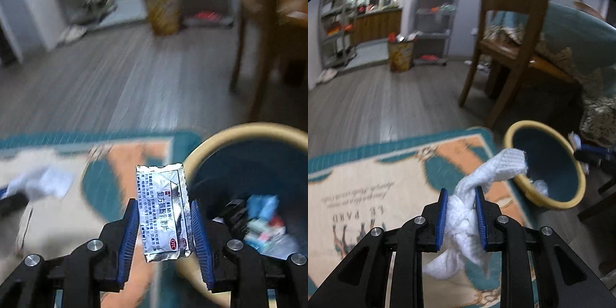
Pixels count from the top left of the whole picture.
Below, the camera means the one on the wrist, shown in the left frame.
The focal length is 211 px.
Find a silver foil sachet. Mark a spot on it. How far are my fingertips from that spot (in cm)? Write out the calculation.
Where the fingertips would meet: at (167, 213), depth ≈ 12.9 cm
Silver foil sachet: at (165, 212), depth ≈ 12.7 cm
Forward = object depth - fingertip depth = 12.7 - 12.9 = -0.2 cm
Right of the fingertips ≈ -0.2 cm
Down from the fingertips ≈ -0.1 cm
Straight-line distance = sqrt(forward^2 + right^2 + down^2) = sqrt((-0.2)^2 + (-0.2)^2 + (-0.1)^2) = 0.3 cm
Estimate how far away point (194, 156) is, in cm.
28.5
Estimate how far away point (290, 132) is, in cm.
28.3
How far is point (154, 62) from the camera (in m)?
0.98
